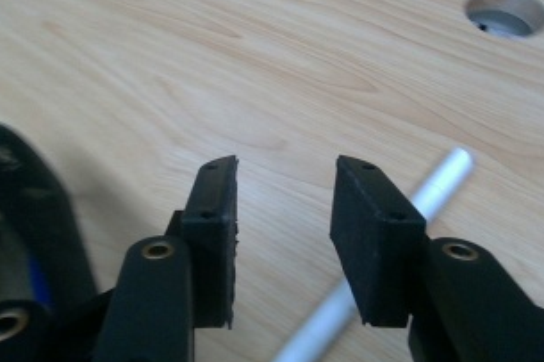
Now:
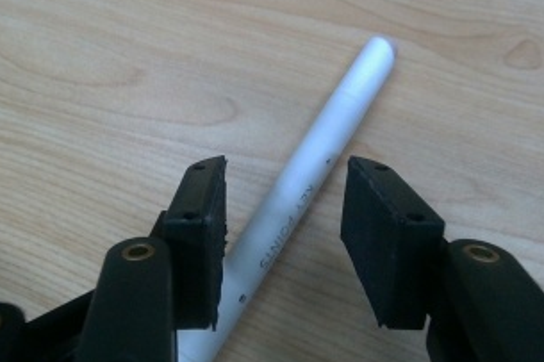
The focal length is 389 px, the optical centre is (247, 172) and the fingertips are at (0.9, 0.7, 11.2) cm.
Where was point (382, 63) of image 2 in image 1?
[462, 165]
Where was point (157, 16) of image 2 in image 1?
[299, 104]
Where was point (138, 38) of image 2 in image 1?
[284, 117]
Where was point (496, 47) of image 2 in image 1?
out of view
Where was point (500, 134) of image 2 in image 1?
out of view
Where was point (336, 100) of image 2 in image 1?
[425, 188]
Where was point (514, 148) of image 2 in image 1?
out of view
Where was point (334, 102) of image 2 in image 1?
[423, 189]
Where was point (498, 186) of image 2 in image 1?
[539, 269]
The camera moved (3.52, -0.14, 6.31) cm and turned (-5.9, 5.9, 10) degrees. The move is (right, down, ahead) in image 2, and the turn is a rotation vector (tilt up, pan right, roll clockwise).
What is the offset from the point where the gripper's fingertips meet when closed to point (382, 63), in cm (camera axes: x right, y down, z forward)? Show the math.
In image 1: (462, 165)
Lens distortion: small
Corrected for the turn = (462, 165) rotated by (5.9, -5.9, -10) degrees = (407, 94)
Disparity in y = 94 - 63 = 31 px
Pixels from centre = 94 - 172 = -78 px
Depth = (focal length * move down - pixels from centre * move ahead) / disparity = (389 * (-0.14) - (-78) * 6.31) / 31 = (-54.46 - (-492.18)) / 31 = 437.72 / 31 = 14.1 cm
Right of the camera = (x - centre x) * depth / focal length = (382 - 247) * 14.1 / 389 = 4.9 cm
Down from the camera = (y - centre y) * depth / focal length = (63 - 172) * 14.1 / 389 = -4.0 cm
Offset = (right, down, depth) - fingertips = (4.9, -4.0, 14.1) - (0.9, 0.7, 11.2) = (4.0, -4.7, 2.9) cm
Between the fingers? no
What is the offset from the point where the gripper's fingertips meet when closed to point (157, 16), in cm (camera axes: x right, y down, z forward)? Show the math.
In image 1: (299, 104)
Lens distortion: small
Corrected for the turn = (299, 104) rotated by (5.9, -5.9, -10) degrees = (243, 58)
Disparity in x = 243 - 157 = 86 px
Pixels from centre = 243 - 247 = -4 px
Depth = (focal length * move right - pixels from centre * move ahead) / disparity = (389 * 3.52 - (-4) * 6.31) / 86 = (1369.28 - (-25.24)) / 86 = 1394.52 / 86 = 16.2 cm
Right of the camera = (x - centre x) * depth / focal length = (157 - 247) * 16.2 / 389 = -3.7 cm
Down from the camera = (y - centre y) * depth / focal length = (16 - 172) * 16.2 / 389 = -6.5 cm
Offset = (right, down, depth) - fingertips = (-3.7, -6.5, 16.2) - (0.9, 0.7, 11.2) = (-4.6, -7.2, 5.0) cm
Between the fingers? no
